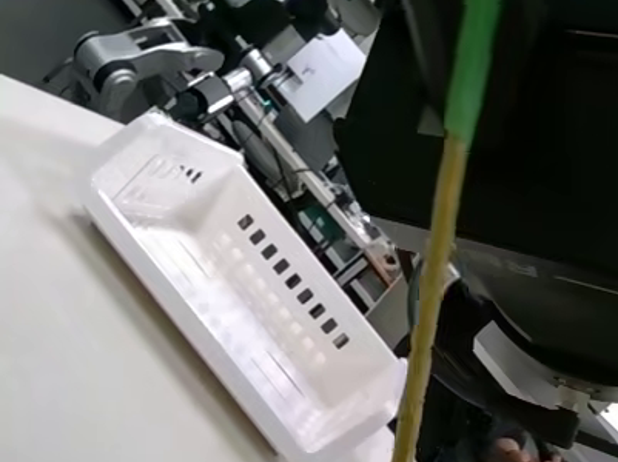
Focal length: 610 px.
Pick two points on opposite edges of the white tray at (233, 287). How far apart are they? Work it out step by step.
True span ~ 36.3 cm
Edges: (118, 132), (365, 438)
Apparent span = sqrt((365 - 118)**2 + (438 - 132)**2) = 393 px
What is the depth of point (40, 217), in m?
0.514
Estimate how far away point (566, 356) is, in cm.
16.9
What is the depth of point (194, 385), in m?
0.541
